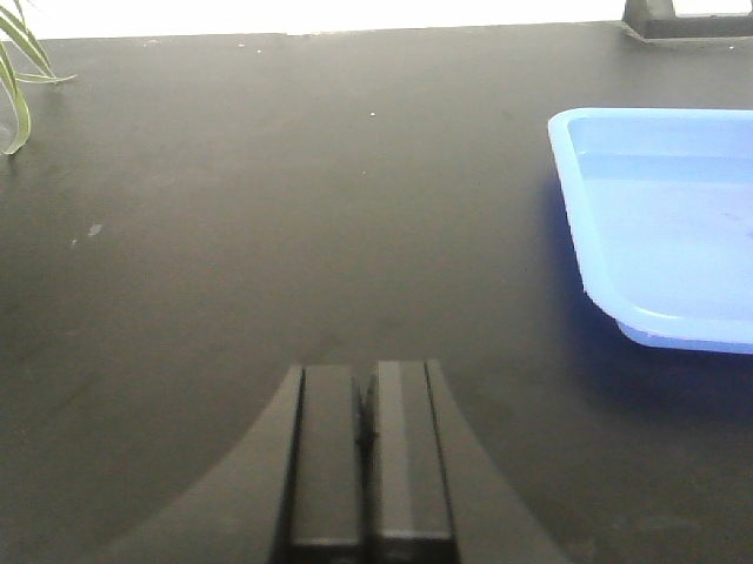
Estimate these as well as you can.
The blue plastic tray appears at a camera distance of 39.9cm.
